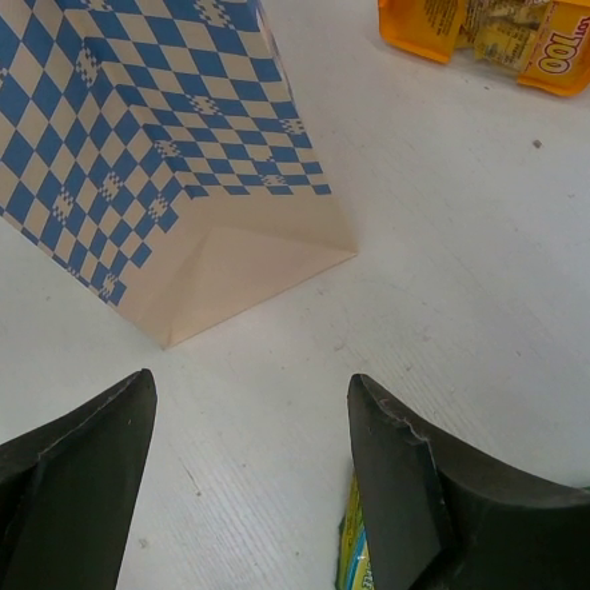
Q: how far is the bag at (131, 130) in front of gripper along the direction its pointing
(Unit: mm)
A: 127
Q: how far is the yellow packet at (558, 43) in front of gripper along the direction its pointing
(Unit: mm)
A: 264
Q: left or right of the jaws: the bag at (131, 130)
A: left
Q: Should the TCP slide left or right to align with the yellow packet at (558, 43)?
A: right
